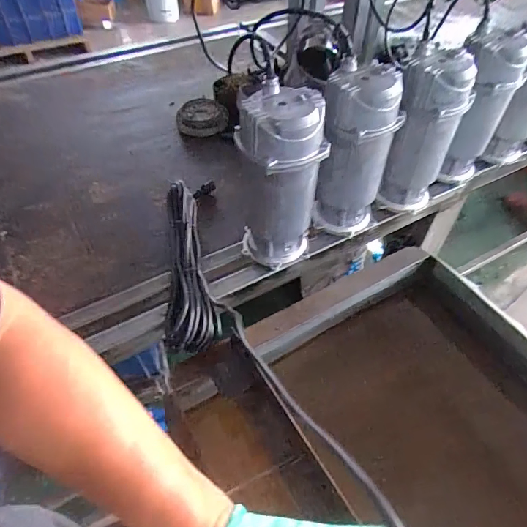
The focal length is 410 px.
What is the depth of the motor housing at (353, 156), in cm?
74.5
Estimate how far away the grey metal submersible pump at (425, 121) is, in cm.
79.0
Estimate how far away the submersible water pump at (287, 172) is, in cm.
69.2
